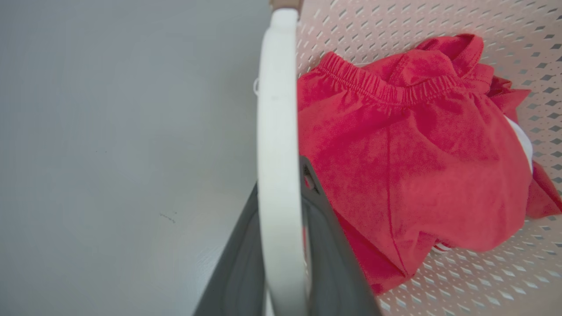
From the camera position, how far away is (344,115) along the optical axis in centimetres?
14.8

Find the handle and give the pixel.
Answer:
[279,110]
